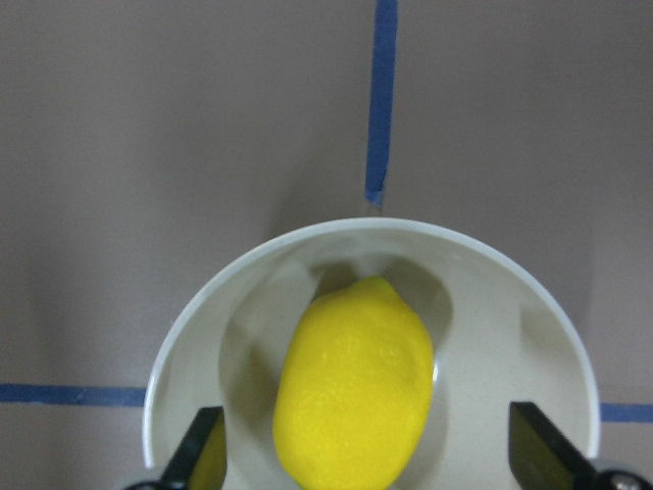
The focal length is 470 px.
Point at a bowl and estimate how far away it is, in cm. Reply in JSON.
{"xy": [506, 344], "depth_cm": 19.3}
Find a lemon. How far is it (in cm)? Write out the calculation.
Pixel: (357, 377)
Endpoints: (282, 370), (429, 401)
Span in the image = sqrt((429 - 282)^2 + (401 - 370)^2) = 150 px
Real span: about 5.6 cm
Distance from the camera = focal length * real span / span in the image = 470 * 5.6 / 150 = 17.5 cm
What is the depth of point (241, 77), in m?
0.208
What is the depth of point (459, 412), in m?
0.215
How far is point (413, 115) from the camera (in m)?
0.210
